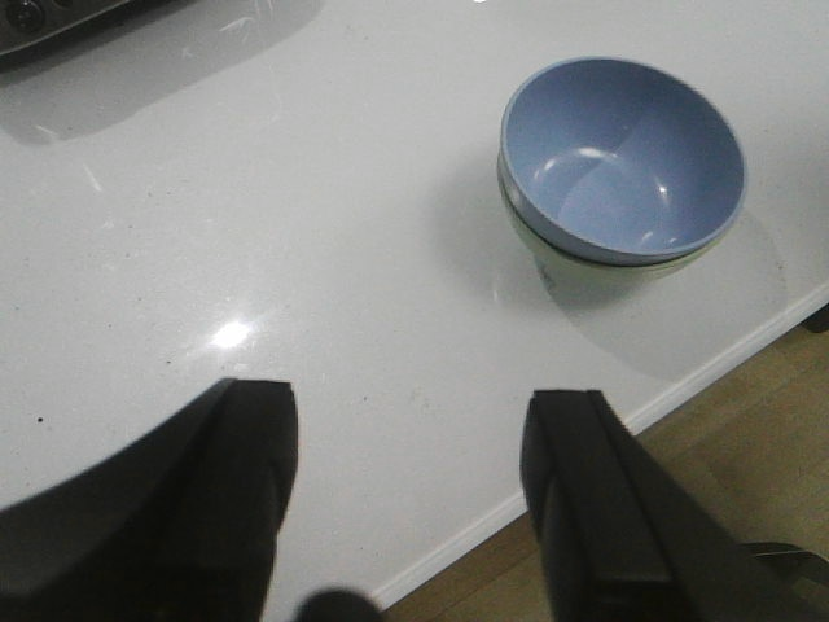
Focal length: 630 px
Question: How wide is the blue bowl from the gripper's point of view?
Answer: Just about 0.132 m.

